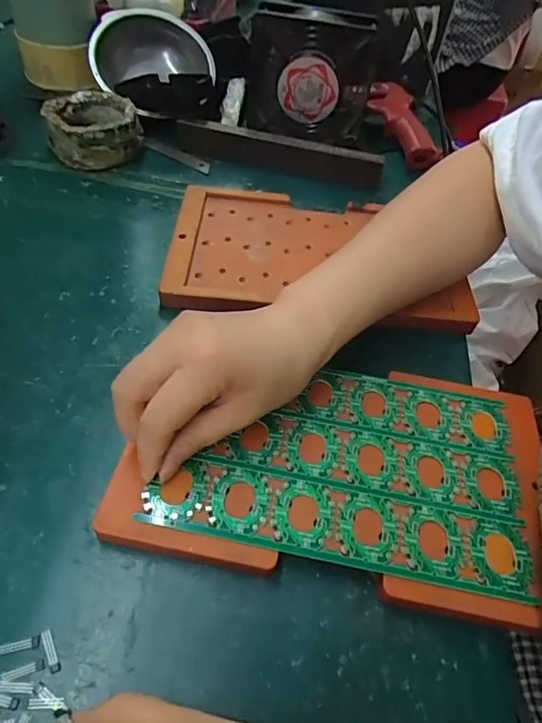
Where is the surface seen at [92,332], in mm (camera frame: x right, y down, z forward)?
(-125, -20, 331)

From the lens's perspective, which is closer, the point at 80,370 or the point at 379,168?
the point at 80,370

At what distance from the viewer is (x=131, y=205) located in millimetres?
423

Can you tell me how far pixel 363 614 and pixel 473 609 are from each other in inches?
2.04

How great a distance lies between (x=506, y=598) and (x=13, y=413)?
28.6 cm

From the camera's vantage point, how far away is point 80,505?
0.254 m

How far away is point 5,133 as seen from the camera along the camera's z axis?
456mm

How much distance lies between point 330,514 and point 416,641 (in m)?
0.070

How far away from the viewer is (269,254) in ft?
1.264

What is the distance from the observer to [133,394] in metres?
0.231

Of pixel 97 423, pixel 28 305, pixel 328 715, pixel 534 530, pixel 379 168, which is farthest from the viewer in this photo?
pixel 379 168

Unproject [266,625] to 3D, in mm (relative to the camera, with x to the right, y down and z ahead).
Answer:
(-2, 127, 228)

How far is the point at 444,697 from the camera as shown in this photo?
0.704 feet

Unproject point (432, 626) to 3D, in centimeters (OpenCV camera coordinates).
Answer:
(8.0, 13.1, 23.3)

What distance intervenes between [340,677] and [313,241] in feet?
1.002

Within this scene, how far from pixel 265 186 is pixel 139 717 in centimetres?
43.8

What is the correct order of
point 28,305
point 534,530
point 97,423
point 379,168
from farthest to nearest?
point 379,168 > point 28,305 > point 97,423 > point 534,530

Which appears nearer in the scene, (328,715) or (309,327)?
(328,715)

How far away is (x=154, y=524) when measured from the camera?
237mm

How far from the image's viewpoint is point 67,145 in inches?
16.91

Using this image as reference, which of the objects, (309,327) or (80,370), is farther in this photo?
(80,370)

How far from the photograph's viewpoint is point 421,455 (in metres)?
0.275

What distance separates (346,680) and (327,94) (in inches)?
18.83
